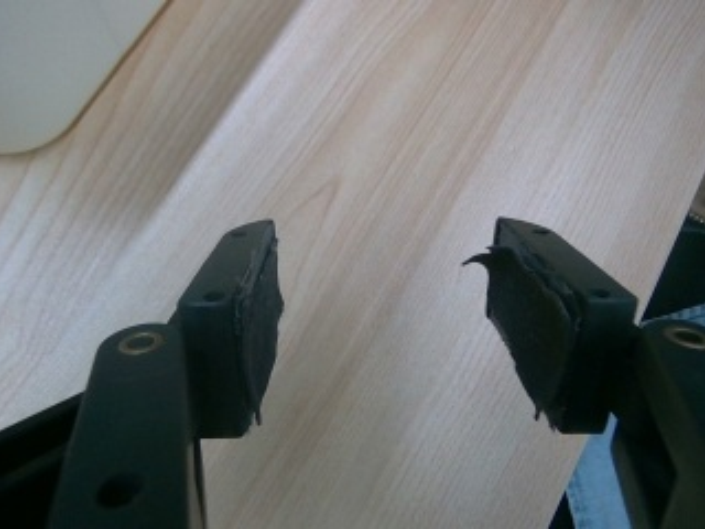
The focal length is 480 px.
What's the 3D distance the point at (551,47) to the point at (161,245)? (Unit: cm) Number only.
17.4

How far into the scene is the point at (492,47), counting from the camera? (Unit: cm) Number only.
19.5

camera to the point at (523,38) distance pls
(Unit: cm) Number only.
19.7

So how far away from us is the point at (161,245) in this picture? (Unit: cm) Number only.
16.7

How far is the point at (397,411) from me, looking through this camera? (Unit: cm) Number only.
16.5

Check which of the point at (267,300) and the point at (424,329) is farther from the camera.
point at (424,329)

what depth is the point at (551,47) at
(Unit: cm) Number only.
19.8

